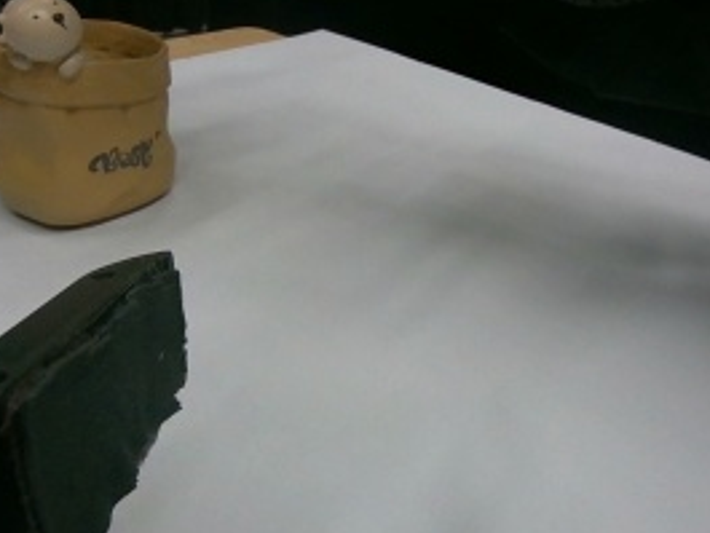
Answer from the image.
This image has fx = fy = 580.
Which has the larger depth value, the spot at pixel 494,178 or the spot at pixel 655,301?
the spot at pixel 494,178
Along the optical axis, what's the offset from the spot at pixel 703,357 to the spot at pixel 673,287?
4.8 centimetres
Does the gap between the lens and the spot at pixel 443,220 exceed 18 centimetres?
yes
